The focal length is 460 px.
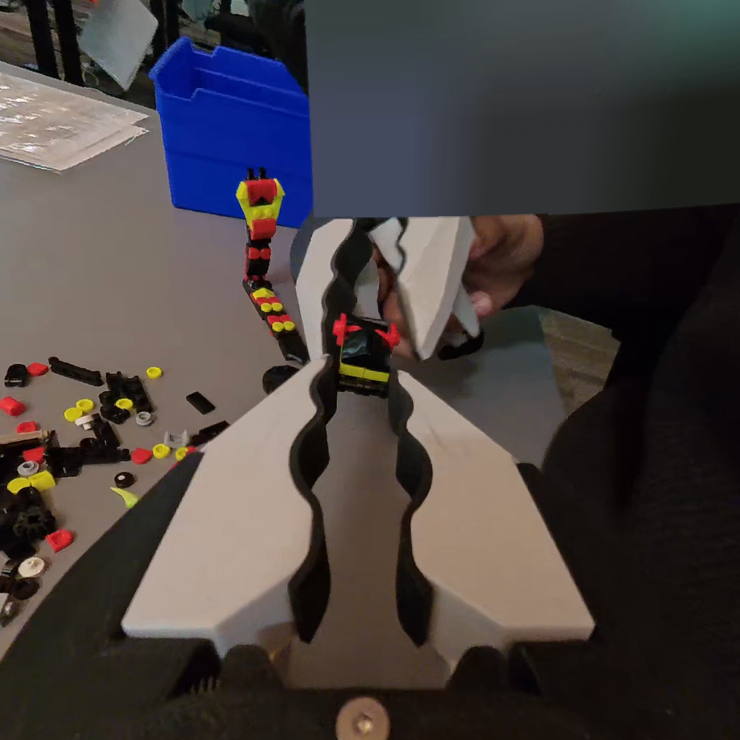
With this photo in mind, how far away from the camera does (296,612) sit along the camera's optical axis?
0.217 feet

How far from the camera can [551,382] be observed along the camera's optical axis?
1.240 ft

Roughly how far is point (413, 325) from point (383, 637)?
0.134m

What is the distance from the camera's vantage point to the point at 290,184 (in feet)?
1.465

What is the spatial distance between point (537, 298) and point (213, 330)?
232mm

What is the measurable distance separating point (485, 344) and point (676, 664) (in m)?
0.351

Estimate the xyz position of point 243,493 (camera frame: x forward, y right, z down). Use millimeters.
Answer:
(84, -24, 23)

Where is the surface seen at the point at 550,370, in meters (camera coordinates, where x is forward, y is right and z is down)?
(0.394, 0.154, 0.001)

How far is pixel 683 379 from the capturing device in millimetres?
238

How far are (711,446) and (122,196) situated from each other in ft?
1.596

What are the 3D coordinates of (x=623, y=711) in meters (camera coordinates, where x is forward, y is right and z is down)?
(0.051, 0.030, 0.041)

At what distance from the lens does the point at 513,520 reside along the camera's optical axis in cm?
7.8

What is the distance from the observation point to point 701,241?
0.314 m

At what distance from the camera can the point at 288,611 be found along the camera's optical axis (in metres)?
0.065

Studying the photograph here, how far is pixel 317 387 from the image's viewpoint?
120 mm

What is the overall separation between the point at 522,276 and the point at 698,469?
15.1 cm

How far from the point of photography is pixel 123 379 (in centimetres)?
26.0
